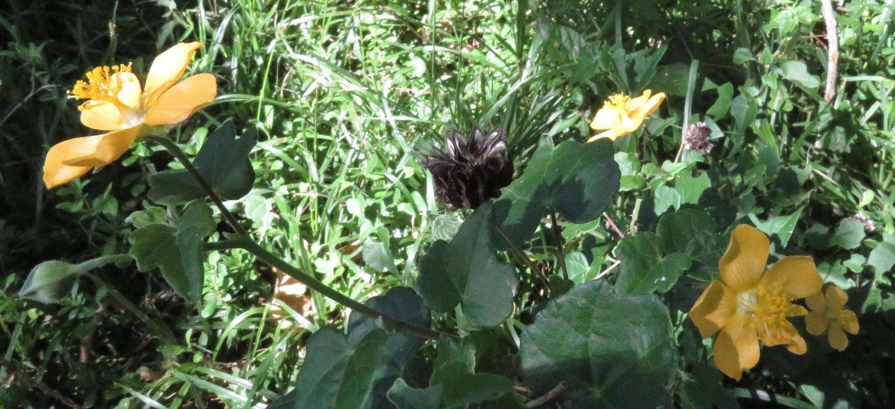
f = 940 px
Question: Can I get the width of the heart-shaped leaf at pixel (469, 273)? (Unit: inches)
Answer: 1.1 in

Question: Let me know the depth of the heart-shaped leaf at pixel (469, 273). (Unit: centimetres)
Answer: 25.6 cm

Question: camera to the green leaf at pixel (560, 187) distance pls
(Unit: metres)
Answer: 0.282 m

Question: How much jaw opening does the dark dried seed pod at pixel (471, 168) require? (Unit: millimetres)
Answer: 24 mm

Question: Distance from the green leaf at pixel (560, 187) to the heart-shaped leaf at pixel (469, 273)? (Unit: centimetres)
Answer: 4.5 cm

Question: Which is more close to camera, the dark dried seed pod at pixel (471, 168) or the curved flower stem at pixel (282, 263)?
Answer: the curved flower stem

